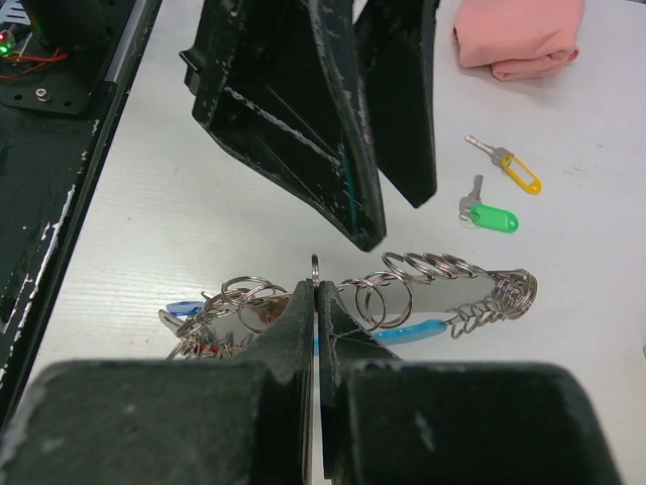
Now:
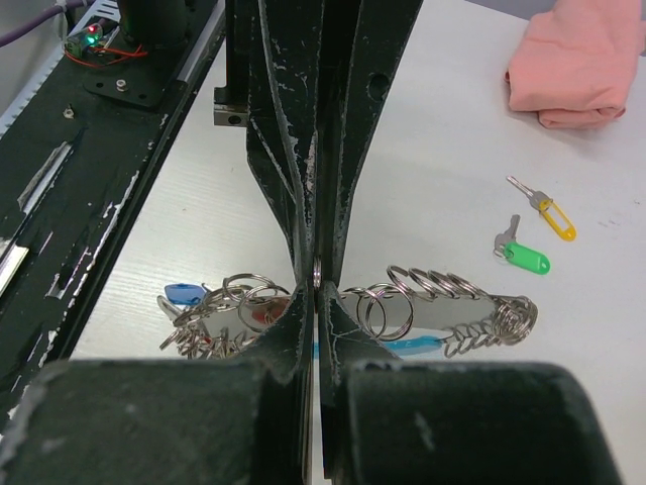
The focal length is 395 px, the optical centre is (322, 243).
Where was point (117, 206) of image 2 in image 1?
[55, 226]
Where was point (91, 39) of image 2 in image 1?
[3, 49]
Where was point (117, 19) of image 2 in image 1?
[28, 23]
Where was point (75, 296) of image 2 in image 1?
[20, 328]
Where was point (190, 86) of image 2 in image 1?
[121, 86]
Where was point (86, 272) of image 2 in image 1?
[29, 300]
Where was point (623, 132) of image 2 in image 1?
[579, 75]
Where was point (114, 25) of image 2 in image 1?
[27, 30]
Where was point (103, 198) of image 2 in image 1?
[39, 219]
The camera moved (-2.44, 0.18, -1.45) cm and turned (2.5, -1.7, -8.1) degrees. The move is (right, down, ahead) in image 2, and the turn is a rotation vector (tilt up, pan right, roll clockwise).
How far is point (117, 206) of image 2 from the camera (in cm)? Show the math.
Match in image 1: (55, 226)
Lens distortion: small
Without the rotation = (55, 226) rotated by (-2.5, 1.7, 8.1) degrees = (76, 208)
Shift in x = 76 − 117 = -41 px
Pixels from centre = 76 − 322 = -246 px
Depth = (focal length × move right − pixels from centre × move ahead) ÷ shift = (395 × (-2.44) − (-246) × (-1.45)) ÷ (-41) = (-963.8 − 356.7) ÷ (-41) = -1320.5 ÷ (-41) = 32.2 cm
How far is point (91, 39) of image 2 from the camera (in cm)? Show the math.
Match in image 1: (3, 49)
Lens distortion: small
Without the rotation = (3, 49) rotated by (-2.5, 1.7, 8.1) degrees = (56, 34)
Shift in x = 56 − 91 = -35 px
Pixels from centre = 56 − 322 = -266 px
Depth = (focal length × move right − pixels from centre × move ahead) ÷ shift = (395 × (-2.44) − (-266) × (-1.45)) ÷ (-35) = (-963.8 − 385.7) ÷ (-35) = -1349.5 ÷ (-35) = 38.6 cm
